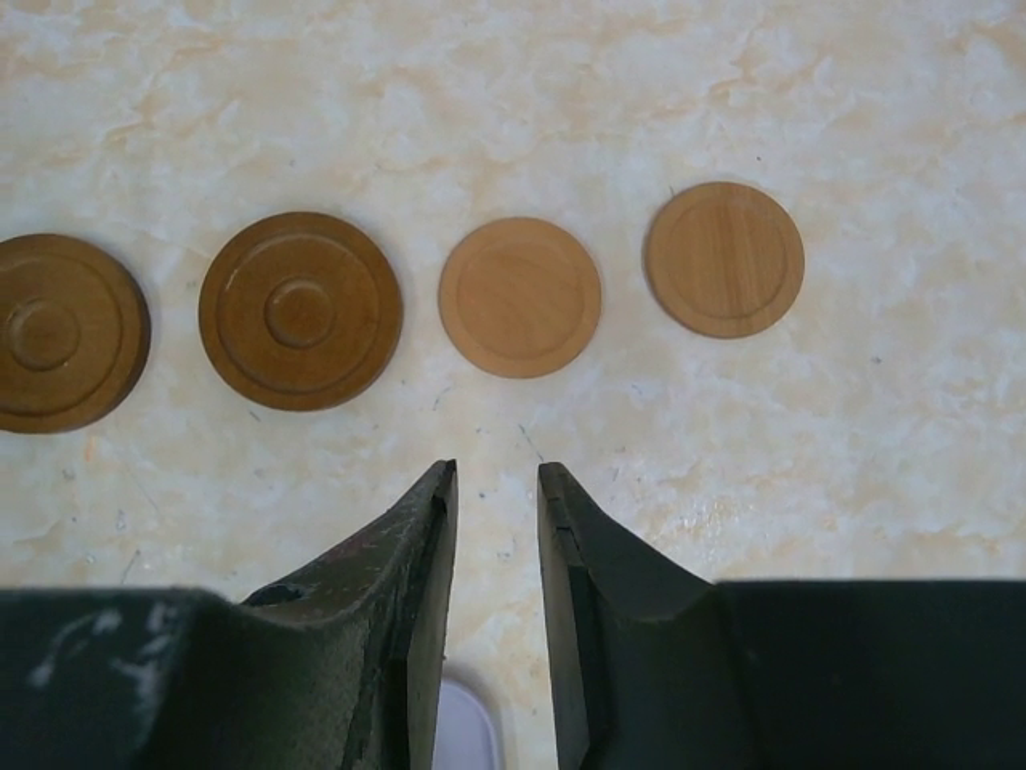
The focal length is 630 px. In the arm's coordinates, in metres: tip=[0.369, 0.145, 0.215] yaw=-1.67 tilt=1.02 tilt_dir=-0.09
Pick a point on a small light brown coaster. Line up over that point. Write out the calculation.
Small light brown coaster: pixel (521, 287)
Spot straight below the gripper: (501, 480)
Offset right in the picture ~ 0.010 m
Offset up in the picture ~ 0.104 m
Picture right, in the arm's axes = (cos(yaw), sin(yaw)) = (cos(-1.67), sin(-1.67)) = (-0.099, -0.995)
Picture up, in the arm's axes = (-sin(yaw), cos(yaw)) = (0.995, -0.099)
Move = offset right * picture right + offset up * picture up = 0.010 * (-0.099, -0.995) + 0.104 * (0.995, -0.099) = (0.102, -0.020) m
New position = tip + move = (0.369, 0.145) + (0.102, -0.020) = (0.471, 0.125) m
Length of the move = sqrt(0.102**2 + (-0.020)**2) = 0.104 m
Lined up already (within 0.02 m)? 0.104 >= 0.02, so no
